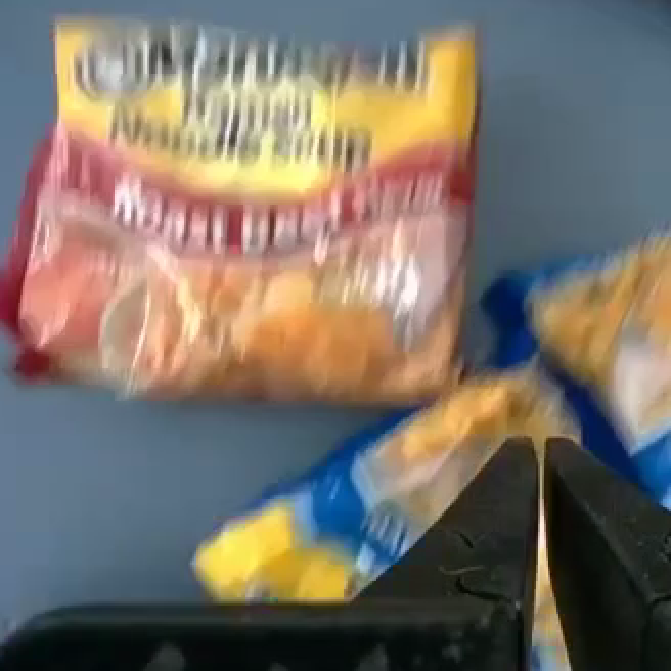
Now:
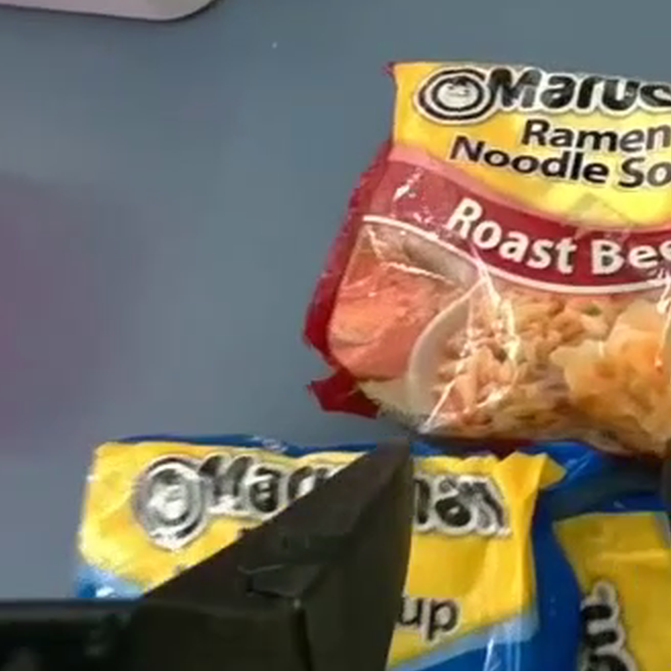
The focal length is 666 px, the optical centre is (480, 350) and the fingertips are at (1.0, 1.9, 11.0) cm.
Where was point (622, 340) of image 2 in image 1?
[276, 306]
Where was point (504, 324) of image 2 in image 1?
[177, 297]
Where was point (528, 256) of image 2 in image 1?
[190, 233]
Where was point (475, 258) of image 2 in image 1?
[144, 236]
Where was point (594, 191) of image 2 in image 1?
[248, 166]
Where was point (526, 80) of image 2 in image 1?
[184, 52]
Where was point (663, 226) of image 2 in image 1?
[308, 198]
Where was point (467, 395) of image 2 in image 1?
[157, 365]
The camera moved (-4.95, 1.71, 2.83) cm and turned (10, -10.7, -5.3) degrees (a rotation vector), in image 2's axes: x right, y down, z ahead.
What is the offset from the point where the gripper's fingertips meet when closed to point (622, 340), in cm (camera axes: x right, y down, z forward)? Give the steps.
In image 1: (276, 306)
Lens distortion: small
Without the rotation = (276, 306) rotated by (-10, 10.7, 5.3) degrees = (405, 410)
Parallax in x = 405 - 622 = -217 px
Pixels from centre = 405 - 480 = -75 px
Depth = (focal length * move right - pixels from centre * move ahead) / parallax = (666 * (-4.95) - (-75) * 2.83) / (-217) = (-3296.7 - (-212.25)) / (-217) = -3084.45 / (-217) = 14.2 cm
Right of the camera = (x - centre x) * depth / focal length = (622 - 480) * 14.2 / 666 = 3.0 cm
Down from the camera = (y - centre y) * depth / focal length = (340 - 350) * 14.2 / 666 = -0.2 cm
From the fingertips = (right, down, depth) - fingertips = (3.0, -0.2, 14.2) - (1.0, 1.9, 11.0) = (2.0, -2.1, 3.2) cm
Between the fingers? no
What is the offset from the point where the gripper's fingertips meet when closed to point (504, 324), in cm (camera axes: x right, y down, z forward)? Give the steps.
In image 1: (177, 297)
Lens distortion: small
Without the rotation = (177, 297) rotated by (-10, 10.7, 5.3) degrees = (318, 393)
Parallax in x = 318 - 504 = -186 px
Pixels from centre = 318 - 480 = -162 px
Depth = (focal length * move right - pixels from centre * move ahead) / parallax = (666 * (-4.95) - (-162) * 2.83) / (-186) = (-3296.7 - (-458.46)) / (-186) = -2838.24 / (-186) = 15.3 cm
Right of the camera = (x - centre x) * depth / focal length = (504 - 480) * 15.3 / 666 = 0.6 cm
Down from the camera = (y - centre y) * depth / focal length = (324 - 350) * 15.3 / 666 = -0.6 cm
From the fingertips = (right, down, depth) - fingertips = (0.6, -0.6, 15.3) - (1.0, 1.9, 11.0) = (-0.4, -2.5, 4.3) cm
Between the fingers? no
